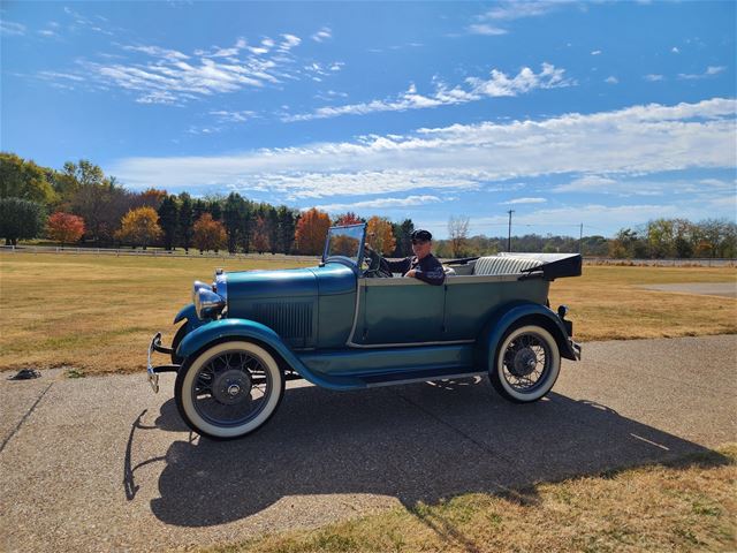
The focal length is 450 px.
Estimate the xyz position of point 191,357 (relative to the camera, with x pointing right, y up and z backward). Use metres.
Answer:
(-1.44, -0.66, -3.64)

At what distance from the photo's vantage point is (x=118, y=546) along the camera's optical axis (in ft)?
7.80

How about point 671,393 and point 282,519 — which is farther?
point 671,393

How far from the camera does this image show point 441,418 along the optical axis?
4289mm

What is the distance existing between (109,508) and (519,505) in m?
2.51

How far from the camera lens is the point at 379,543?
2412 millimetres

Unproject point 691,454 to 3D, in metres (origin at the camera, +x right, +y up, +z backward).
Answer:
(2.55, -1.41, -3.54)

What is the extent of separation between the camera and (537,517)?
2.64m

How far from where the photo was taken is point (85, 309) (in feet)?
35.3

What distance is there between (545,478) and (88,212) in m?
83.1

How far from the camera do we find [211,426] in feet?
11.9

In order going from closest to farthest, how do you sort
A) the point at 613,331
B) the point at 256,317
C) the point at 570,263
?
the point at 256,317, the point at 570,263, the point at 613,331

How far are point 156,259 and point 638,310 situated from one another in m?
41.9

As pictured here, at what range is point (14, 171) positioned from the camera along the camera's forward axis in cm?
7062

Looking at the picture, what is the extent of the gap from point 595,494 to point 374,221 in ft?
10.7

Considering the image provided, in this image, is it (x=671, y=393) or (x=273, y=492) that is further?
(x=671, y=393)

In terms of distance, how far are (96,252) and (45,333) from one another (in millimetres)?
48475

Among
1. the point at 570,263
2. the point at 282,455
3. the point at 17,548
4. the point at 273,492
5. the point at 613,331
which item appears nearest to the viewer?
the point at 17,548

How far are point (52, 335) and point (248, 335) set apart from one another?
5.76 metres

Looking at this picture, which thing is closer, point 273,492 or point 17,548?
point 17,548

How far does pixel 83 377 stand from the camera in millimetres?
5344

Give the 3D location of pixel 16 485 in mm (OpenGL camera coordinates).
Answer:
(-2311, -1373, -2943)

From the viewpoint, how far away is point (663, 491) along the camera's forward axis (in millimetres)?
2980
